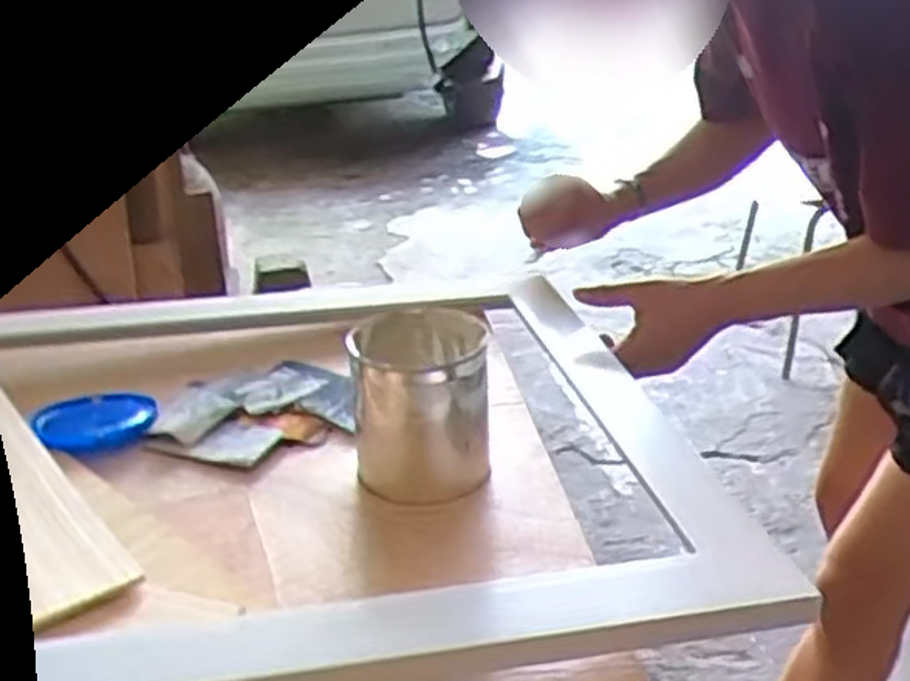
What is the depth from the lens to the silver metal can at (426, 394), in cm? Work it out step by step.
Edge pixels: (417, 307), (417, 504)
True size across the line of sight ~ 14.8 cm
Size in the image = 504 - 307 = 197 px
Focal length ~ 970 px
Distance = focal length * true size / size in the image = 970 * 14.8 / 197 = 72.9 cm
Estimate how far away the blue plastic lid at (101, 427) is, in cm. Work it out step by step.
Edge pixels: (32, 429), (158, 411)
True size across the line of sight ~ 10.6 cm
Size in the image = sqrt((158 - 32)**2 + (429 - 411)**2) = 127 px
Distance = focal length * true size / size in the image = 970 * 10.6 / 127 = 81.0 cm
